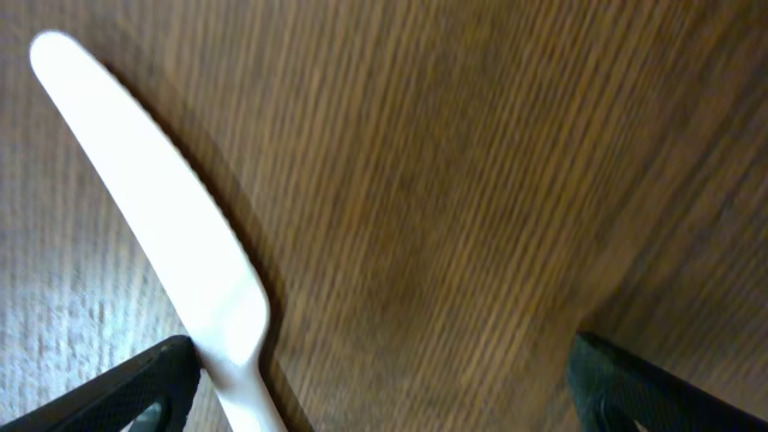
the white plastic knife left/right of gripper: left
remaining end effector advance to the white plastic knife: 7 mm
the white plastic knife vertical alignment error from the gripper's centerline, hand camera: 30 mm up
